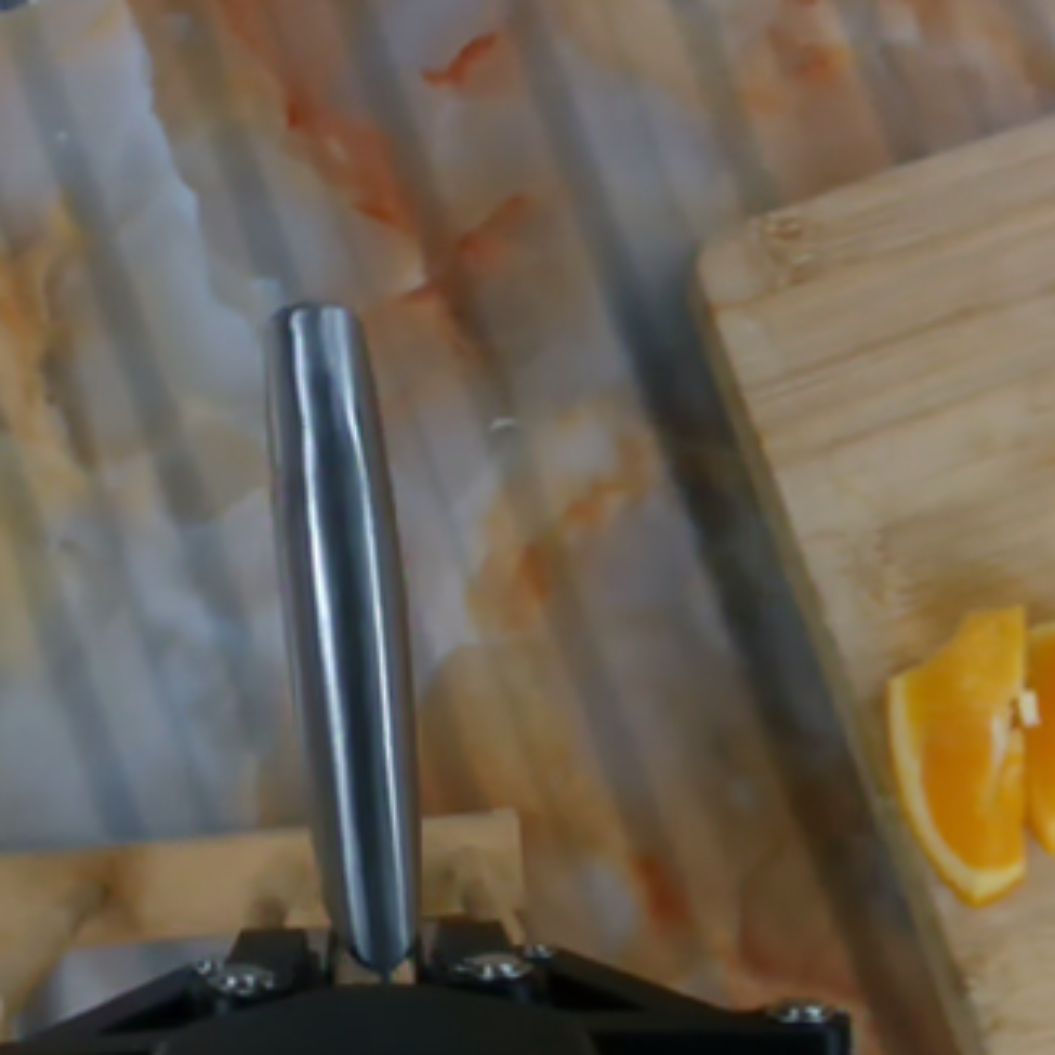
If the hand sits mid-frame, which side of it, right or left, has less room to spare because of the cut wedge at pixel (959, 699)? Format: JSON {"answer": "right"}
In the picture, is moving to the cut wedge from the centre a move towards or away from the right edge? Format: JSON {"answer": "towards"}
